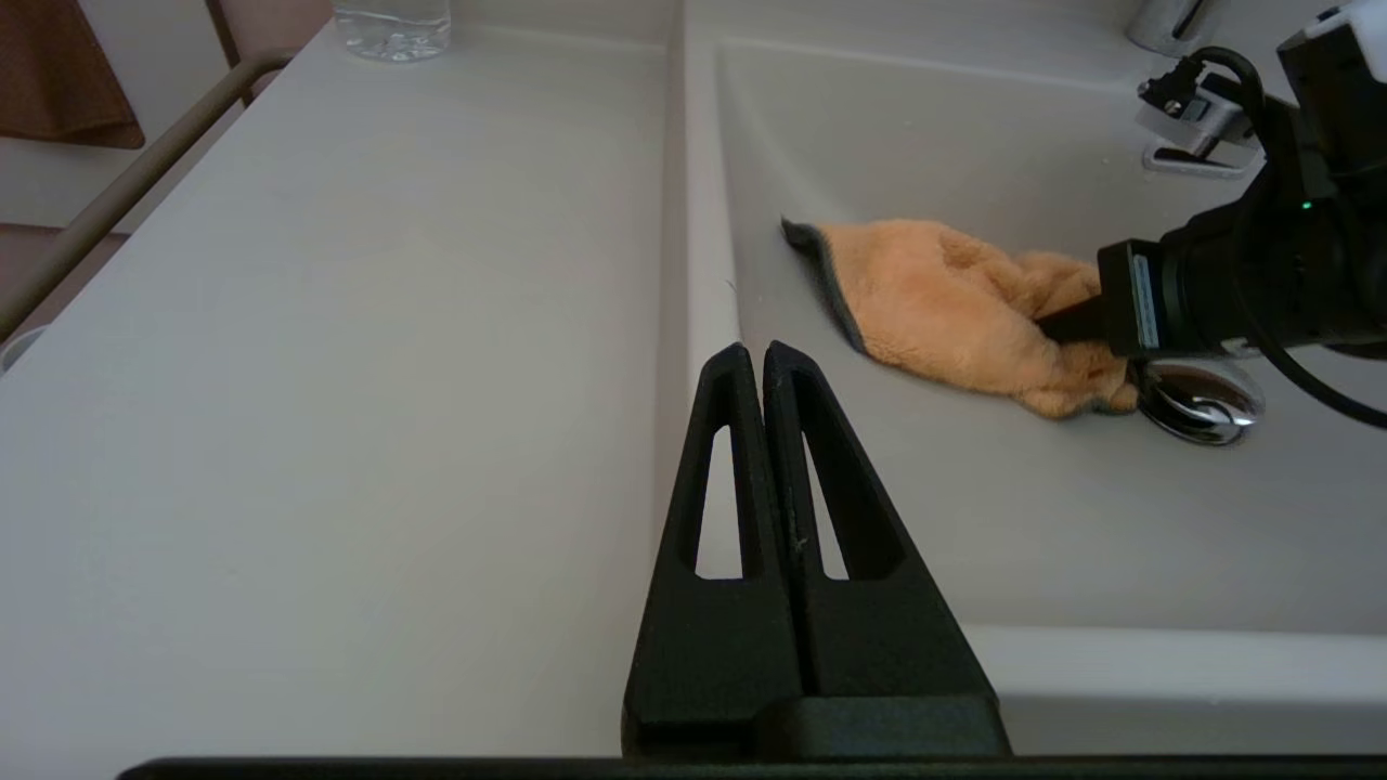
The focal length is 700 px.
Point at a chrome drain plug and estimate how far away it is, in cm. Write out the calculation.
Location: (1197, 394)
Endpoints: (1139, 403), (1262, 403)
Size in pixels = 1262 - 1139 = 123 px
True size ≈ 6.9 cm
Depth = focal length * true size / size in pixels = 700 * 6.9 / 123 = 39.3 cm
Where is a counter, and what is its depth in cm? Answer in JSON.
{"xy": [325, 379], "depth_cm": 25.4}
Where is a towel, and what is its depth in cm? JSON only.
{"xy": [943, 303], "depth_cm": 34.2}
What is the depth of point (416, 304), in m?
0.285
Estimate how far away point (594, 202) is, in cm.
34.9
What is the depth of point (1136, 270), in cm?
29.1
